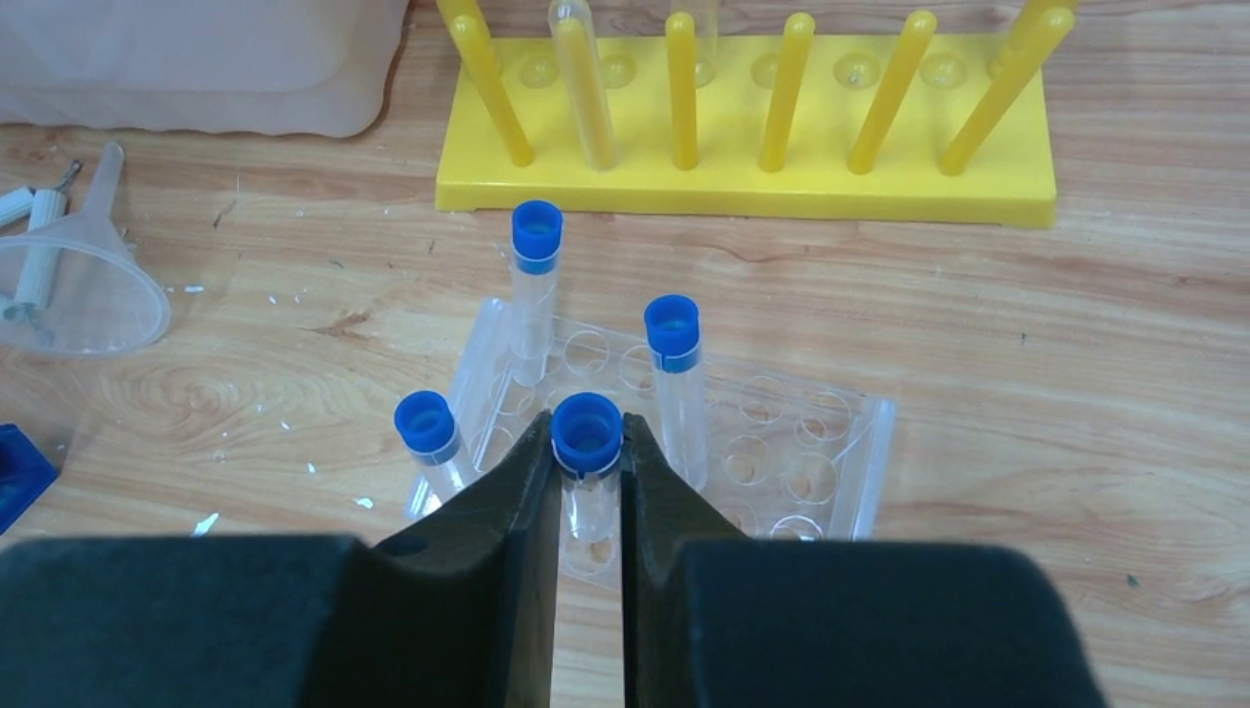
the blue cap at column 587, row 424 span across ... 1.2 cm
